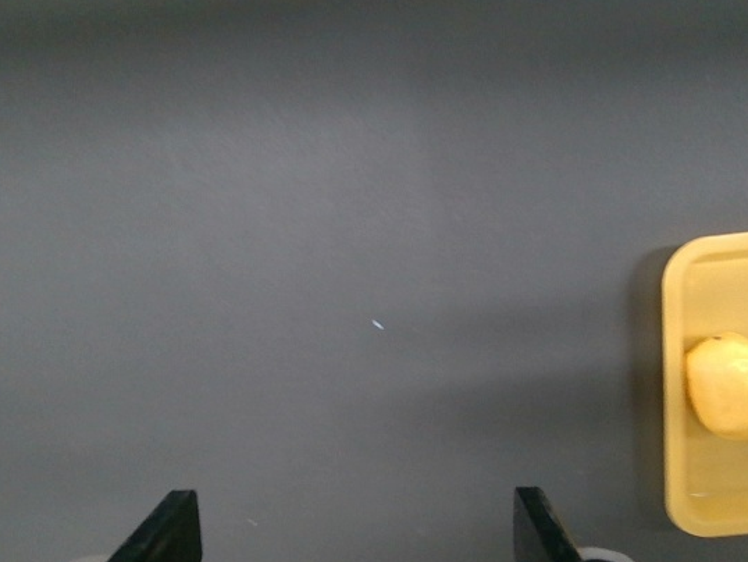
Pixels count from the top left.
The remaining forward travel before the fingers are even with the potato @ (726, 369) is 0.263 metres.
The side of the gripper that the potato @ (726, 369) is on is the right.
